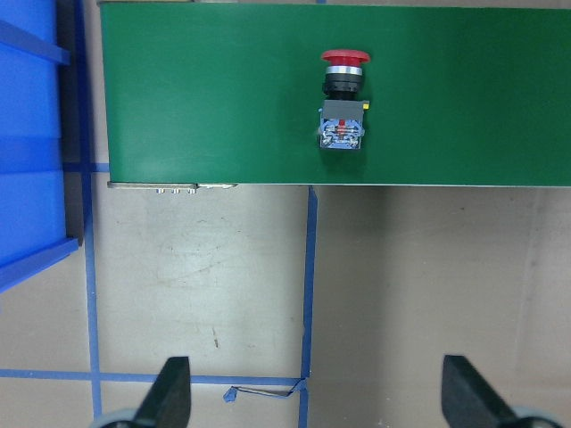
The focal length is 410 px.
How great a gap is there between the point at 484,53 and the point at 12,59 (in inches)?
15.58

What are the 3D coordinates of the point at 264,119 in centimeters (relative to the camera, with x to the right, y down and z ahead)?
(-2.0, -8.4, 36.2)

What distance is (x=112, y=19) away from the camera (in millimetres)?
346

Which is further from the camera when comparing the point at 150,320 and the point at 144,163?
the point at 150,320

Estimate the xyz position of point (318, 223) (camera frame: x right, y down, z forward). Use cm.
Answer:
(3.3, 0.8, 44.7)

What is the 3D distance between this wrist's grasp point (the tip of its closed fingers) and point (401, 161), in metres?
0.248

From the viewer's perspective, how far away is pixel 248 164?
36.7 centimetres

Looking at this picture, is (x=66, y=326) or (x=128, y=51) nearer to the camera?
(x=128, y=51)

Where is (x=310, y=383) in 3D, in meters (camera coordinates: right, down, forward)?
(0.027, 0.194, 0.478)

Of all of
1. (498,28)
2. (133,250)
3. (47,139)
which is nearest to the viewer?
(498,28)

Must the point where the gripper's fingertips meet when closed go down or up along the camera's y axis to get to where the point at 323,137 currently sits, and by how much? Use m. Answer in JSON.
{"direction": "up", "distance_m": 0.124}

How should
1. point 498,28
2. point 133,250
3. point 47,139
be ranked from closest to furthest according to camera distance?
point 498,28 < point 47,139 < point 133,250

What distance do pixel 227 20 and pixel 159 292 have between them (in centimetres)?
28.8

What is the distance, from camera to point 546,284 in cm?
45.8

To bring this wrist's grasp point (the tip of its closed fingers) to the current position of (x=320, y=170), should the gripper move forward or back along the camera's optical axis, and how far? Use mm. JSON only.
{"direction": "forward", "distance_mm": 208}

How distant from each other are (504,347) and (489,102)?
0.281 meters

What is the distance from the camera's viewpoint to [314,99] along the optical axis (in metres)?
0.360

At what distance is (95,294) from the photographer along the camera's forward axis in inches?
18.15

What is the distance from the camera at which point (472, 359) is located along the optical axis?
18.61 inches

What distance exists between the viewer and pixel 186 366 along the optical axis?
0.460ft

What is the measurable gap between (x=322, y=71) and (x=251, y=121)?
7.5 cm

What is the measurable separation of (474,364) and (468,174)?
0.238 meters

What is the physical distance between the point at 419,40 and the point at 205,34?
18.2 cm

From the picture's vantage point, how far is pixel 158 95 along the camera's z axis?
1.176ft

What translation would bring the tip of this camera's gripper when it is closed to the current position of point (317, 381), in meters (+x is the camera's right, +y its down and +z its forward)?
(0.021, 0.133, 0.317)

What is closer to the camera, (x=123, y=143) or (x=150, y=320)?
(x=123, y=143)

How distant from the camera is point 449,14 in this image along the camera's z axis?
1.143 ft
